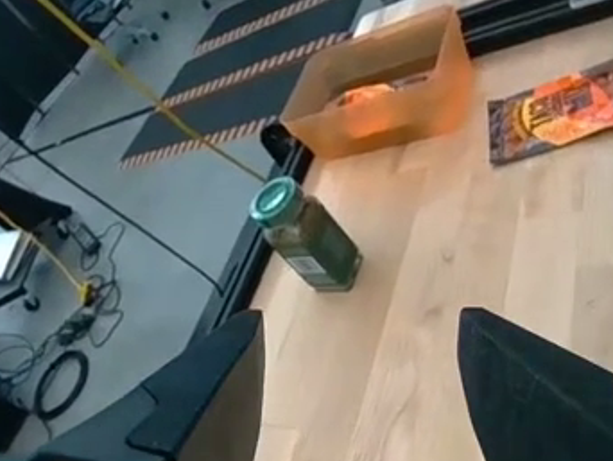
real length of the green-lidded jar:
115 mm
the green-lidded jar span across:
49 mm
